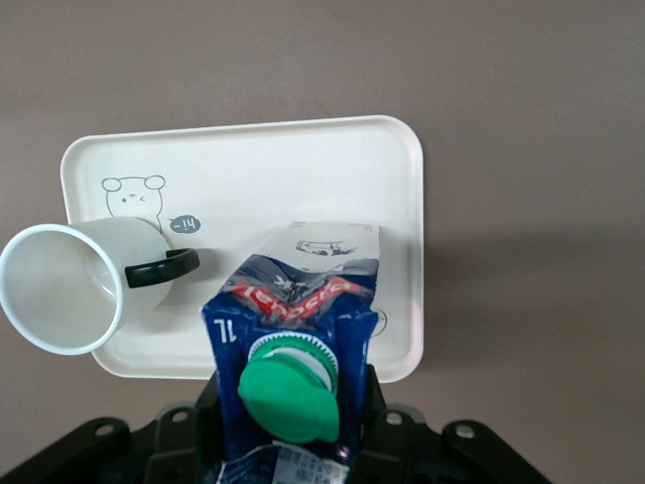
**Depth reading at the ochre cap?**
I can't see the ochre cap here.

